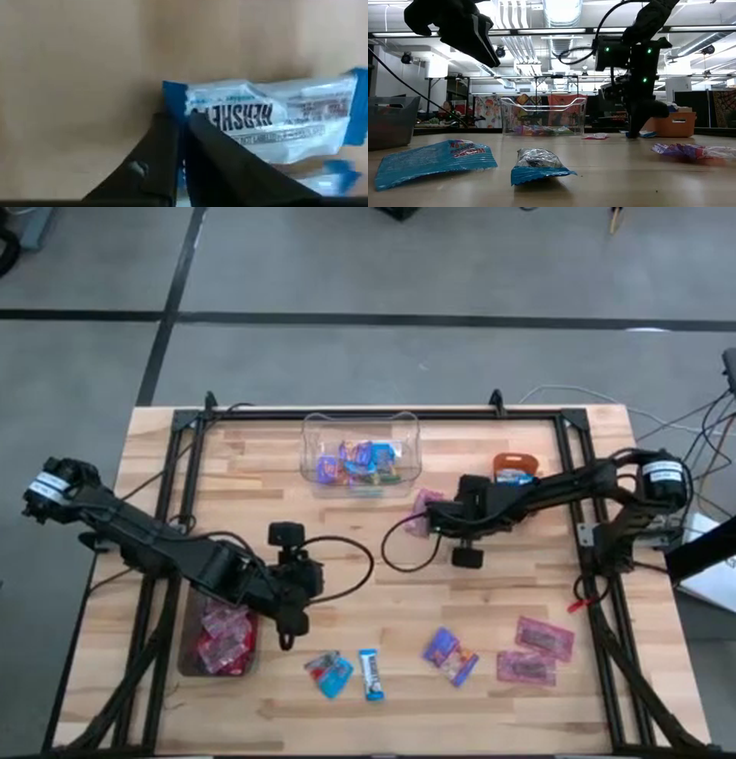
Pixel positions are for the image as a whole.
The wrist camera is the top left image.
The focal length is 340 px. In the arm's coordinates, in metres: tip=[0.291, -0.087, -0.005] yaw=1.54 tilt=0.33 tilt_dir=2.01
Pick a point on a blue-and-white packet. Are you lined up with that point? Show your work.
Blue-and-white packet: pixel (270, 118)
Spot straight below the gripper: (178, 122)
Offset right in the image: about 0.032 m
Offset up in the image: about 0.001 m
Image right, in the arm's axes = (cos(yaw), sin(yaw)) = (cos(1.54), sin(1.54)) = (0.031, 1.000)
Image up, in the arm's axes = (-sin(yaw), cos(yaw)) = (-1.000, 0.031)
Move = offset right * image right + offset up * image up = 0.032 * (0.031, 1.000) + 0.001 * (-1.000, 0.031) = (0.000, 0.032) m
New position = tip + move = (0.291, -0.087) + (0.000, 0.032) = (0.291, -0.055) m
Length of the move = sqrt(0.000^2 + 0.032^2) = 0.032 m
Lined up (within 0.02 m)? 0.032 >= 0.02, so no
